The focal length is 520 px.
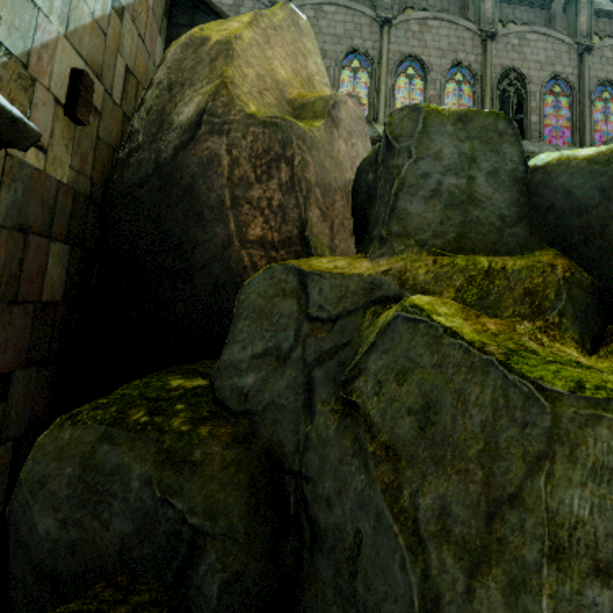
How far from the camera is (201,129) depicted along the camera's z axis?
4.87 m

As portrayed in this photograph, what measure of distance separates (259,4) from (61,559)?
2943 centimetres

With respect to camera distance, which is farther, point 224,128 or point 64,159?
point 64,159

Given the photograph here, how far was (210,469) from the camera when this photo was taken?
3.29 meters

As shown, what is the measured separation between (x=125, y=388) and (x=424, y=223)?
256 centimetres

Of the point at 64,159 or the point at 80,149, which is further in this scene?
the point at 80,149

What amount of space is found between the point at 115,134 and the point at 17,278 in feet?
9.15

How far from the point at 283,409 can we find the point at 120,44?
578 centimetres

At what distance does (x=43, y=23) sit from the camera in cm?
479

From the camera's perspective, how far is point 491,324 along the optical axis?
2.44 metres

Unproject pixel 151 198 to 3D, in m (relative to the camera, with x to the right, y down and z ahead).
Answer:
(-1.47, -1.07, 5.16)

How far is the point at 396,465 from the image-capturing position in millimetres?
2114

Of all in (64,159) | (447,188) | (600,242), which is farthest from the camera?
(64,159)

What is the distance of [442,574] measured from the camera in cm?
175

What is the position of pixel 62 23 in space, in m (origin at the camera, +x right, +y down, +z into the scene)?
(-2.40, -2.82, 5.15)

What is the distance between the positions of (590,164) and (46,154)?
4874mm

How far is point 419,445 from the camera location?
6.80 feet

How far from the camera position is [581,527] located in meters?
1.49

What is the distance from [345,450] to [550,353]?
3.41 feet

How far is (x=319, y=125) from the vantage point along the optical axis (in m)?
5.46

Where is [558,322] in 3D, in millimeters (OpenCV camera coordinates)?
(1248, 78, 2496)

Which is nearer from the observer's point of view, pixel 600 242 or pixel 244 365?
pixel 600 242

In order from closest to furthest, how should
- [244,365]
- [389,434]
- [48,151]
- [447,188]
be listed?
1. [389,434]
2. [447,188]
3. [244,365]
4. [48,151]
